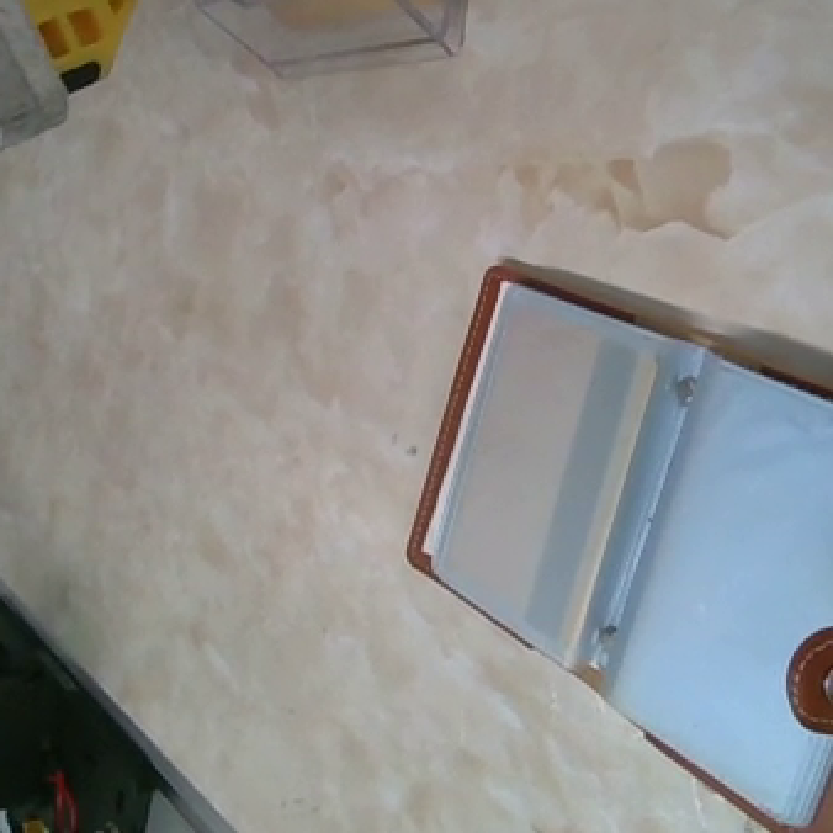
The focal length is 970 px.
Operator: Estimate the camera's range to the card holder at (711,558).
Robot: 24.0 centimeters or so.
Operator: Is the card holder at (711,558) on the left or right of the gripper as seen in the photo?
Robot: From what I can see, right.
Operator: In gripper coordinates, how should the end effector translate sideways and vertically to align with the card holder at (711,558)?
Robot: Shift 6.7 centimeters to the right and 9.1 centimeters down.
